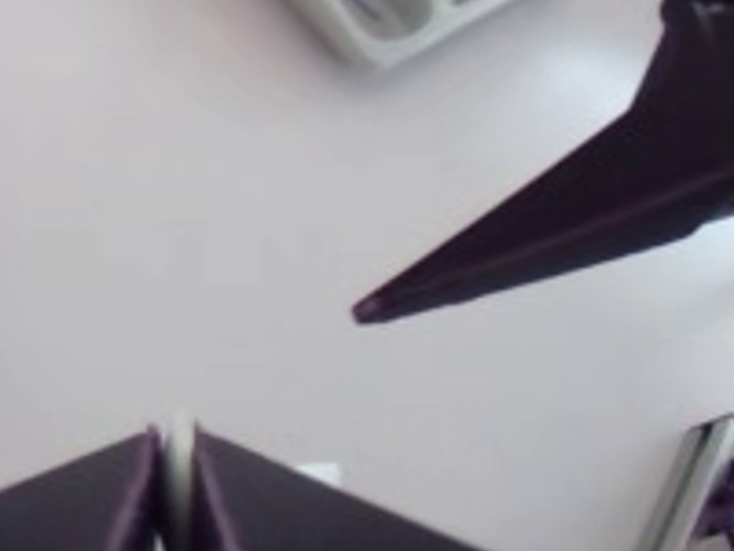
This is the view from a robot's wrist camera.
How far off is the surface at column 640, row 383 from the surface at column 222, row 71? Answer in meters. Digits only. 0.313
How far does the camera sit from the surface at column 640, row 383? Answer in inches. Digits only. 19.7
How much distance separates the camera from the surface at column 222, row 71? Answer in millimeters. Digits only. 430
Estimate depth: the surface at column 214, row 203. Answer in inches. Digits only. 15.5
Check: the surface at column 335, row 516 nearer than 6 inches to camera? Yes
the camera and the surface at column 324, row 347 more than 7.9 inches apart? Yes
